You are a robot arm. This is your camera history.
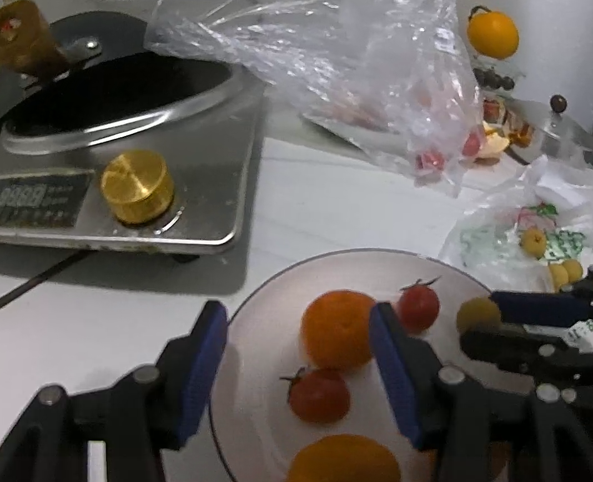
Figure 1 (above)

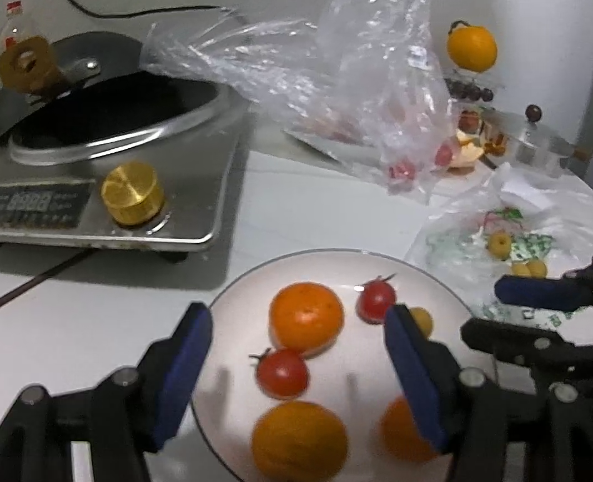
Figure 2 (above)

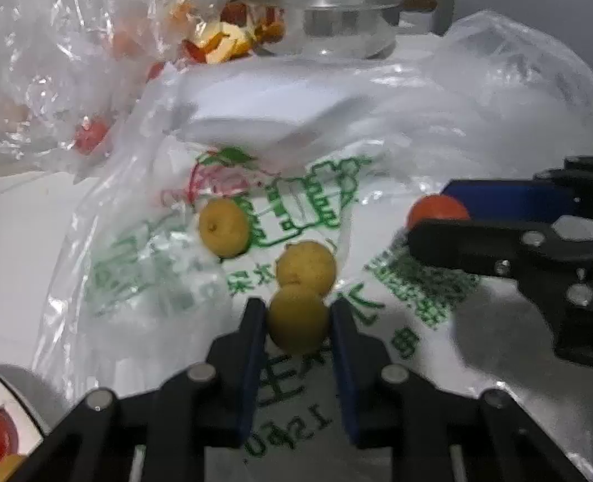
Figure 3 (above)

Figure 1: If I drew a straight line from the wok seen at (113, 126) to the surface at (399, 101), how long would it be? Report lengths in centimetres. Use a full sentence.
The straight-line distance between the wok seen at (113, 126) and the surface at (399, 101) is 26.9 cm.

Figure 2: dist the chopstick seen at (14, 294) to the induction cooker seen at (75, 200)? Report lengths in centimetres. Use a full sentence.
Between the chopstick seen at (14, 294) and the induction cooker seen at (75, 200), the distance is 11.6 cm.

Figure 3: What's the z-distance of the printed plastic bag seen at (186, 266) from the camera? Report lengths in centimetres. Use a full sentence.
Along the camera's viewing axis, the printed plastic bag seen at (186, 266) is 15.9 cm out.

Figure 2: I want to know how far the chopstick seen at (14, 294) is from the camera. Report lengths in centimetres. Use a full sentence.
Seen from the camera, the chopstick seen at (14, 294) lies at a depth of 22.1 cm.

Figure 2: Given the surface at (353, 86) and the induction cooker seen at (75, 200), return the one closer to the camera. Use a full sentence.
Comparing the surface at (353, 86) with the induction cooker seen at (75, 200), the nearer to the camera is the induction cooker seen at (75, 200).

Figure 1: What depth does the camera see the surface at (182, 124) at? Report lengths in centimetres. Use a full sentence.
From the lens, the surface at (182, 124) is about 23.8 cm away.

